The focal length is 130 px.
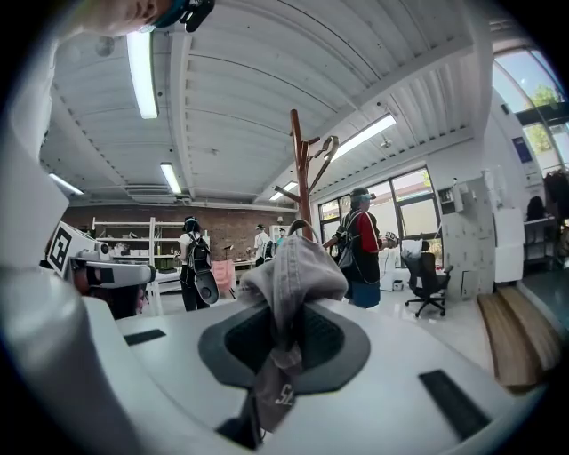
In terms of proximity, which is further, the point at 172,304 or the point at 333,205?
the point at 333,205

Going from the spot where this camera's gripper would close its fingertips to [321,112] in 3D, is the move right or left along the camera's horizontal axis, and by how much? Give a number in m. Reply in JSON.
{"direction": "right", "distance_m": 0.528}

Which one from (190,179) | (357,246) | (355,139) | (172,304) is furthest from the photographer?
(190,179)

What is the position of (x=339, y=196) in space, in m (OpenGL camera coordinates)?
(1.855, 1.084, -4.461)

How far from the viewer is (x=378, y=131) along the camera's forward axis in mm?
1390

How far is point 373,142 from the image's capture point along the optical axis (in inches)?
84.56

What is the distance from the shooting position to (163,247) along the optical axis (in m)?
3.174

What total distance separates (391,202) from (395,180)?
58.0cm

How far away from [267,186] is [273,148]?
1.407m

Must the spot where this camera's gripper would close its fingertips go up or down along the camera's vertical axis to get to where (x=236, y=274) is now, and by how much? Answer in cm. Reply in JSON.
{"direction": "down", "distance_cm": 154.4}

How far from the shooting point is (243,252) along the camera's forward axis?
4.715m

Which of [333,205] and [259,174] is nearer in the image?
[259,174]

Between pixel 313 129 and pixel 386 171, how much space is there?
2217 millimetres

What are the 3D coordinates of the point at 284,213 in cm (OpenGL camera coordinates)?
(-8.9, 59.4, -565.3)

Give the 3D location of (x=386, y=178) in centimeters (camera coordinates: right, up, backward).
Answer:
(264.0, 131.0, -294.8)

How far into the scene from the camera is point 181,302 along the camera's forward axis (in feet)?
7.668

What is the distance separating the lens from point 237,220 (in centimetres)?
478.8

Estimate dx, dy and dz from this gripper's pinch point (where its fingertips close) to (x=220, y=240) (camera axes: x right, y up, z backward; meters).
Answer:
(-2.286, -0.387, -4.267)

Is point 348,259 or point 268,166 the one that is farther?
point 268,166

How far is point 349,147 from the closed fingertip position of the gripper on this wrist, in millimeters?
2395

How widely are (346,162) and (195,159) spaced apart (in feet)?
11.276

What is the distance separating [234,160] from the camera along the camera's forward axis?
2617 mm

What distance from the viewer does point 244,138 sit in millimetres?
2032

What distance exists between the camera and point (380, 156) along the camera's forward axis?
2.594 metres

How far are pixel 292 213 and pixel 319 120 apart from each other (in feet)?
13.693

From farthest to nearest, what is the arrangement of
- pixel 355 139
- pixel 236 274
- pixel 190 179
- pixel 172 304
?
pixel 236 274 > pixel 190 179 > pixel 172 304 > pixel 355 139

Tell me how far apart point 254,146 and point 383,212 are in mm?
3500
